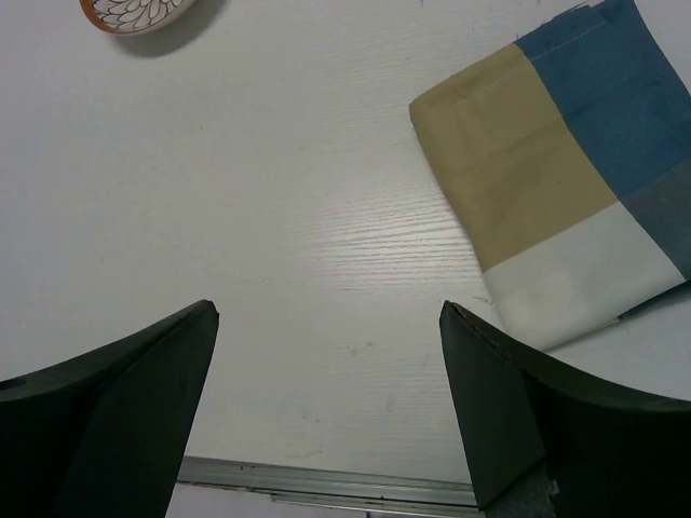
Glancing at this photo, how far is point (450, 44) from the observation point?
386 millimetres

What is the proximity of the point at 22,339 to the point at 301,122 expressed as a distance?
0.42 metres

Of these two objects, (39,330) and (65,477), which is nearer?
(65,477)

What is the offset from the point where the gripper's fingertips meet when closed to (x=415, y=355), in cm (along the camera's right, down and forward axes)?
(6.4, 5.9, 20.3)

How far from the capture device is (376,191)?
1.266 ft

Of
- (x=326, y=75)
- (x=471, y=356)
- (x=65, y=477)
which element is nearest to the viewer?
(x=65, y=477)

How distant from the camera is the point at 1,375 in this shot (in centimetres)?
50.5

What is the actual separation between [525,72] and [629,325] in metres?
0.21

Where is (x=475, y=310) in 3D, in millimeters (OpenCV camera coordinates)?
(106, 37, 344)

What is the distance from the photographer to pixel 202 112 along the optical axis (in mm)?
466

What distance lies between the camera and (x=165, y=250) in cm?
45.1

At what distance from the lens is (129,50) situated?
519 mm

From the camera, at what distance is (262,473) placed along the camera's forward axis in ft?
1.25

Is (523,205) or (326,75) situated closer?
(523,205)

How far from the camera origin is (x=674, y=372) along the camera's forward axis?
0.29 meters

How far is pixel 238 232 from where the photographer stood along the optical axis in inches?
16.77

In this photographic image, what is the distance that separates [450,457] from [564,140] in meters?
0.26

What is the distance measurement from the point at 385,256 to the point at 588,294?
6.30 inches

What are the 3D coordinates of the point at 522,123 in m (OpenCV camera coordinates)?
(0.136, -0.110, 0.324)

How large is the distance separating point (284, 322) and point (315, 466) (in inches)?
5.11

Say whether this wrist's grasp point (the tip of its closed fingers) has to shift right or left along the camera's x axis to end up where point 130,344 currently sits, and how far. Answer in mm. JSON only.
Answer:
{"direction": "left", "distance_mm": 45}

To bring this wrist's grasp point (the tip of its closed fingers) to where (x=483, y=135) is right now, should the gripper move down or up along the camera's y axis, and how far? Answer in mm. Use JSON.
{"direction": "up", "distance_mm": 119}

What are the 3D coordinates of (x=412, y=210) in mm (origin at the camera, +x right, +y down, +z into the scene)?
(59, -48, 372)

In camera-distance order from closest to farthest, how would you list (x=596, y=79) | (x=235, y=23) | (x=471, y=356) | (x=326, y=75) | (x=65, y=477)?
(x=65, y=477) → (x=471, y=356) → (x=596, y=79) → (x=326, y=75) → (x=235, y=23)

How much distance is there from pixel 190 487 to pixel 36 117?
512 millimetres

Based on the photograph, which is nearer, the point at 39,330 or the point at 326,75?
the point at 326,75

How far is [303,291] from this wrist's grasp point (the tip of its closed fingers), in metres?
0.25
